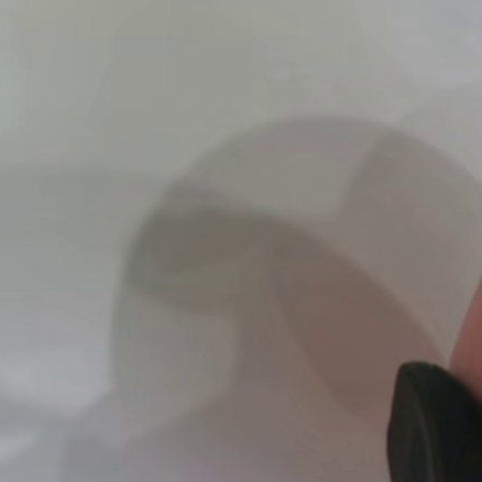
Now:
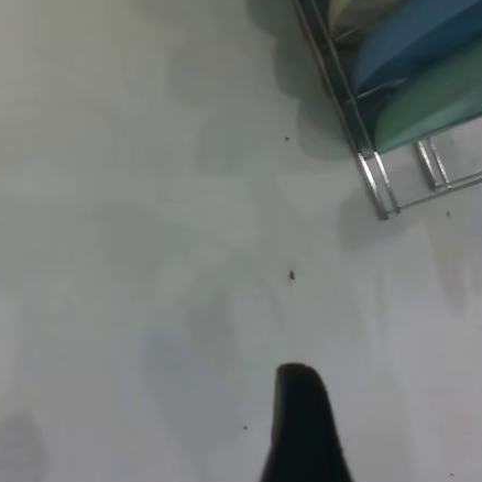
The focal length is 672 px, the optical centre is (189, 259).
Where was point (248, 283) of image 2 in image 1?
out of view
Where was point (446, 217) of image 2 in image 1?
out of view
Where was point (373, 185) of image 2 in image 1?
out of view
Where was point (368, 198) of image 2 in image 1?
out of view
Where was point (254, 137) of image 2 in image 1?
out of view
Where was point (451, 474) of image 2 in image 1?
out of view
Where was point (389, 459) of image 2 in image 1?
out of view
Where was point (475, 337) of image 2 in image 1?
out of view
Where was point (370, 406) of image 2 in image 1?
out of view
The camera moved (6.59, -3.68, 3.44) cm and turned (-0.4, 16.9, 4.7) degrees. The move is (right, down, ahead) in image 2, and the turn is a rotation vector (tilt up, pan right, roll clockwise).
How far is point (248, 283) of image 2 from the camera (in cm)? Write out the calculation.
In image 1: out of view, so can't triangulate
Estimated depth ~ 32.8 cm
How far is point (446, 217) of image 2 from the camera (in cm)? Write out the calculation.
In image 1: out of view, so can't triangulate
Estimated depth ~ 45.7 cm
